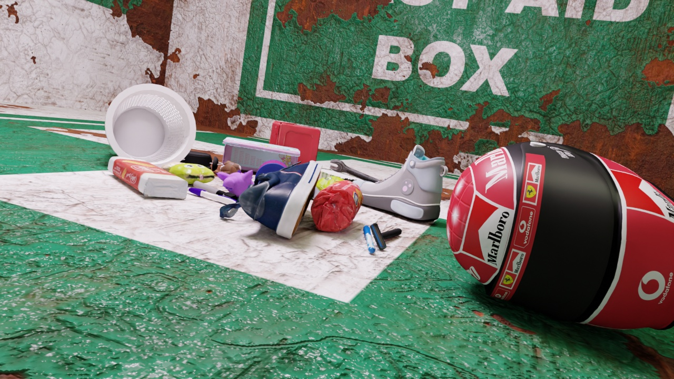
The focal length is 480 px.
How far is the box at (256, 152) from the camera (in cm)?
134.8
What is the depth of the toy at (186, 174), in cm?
102.2
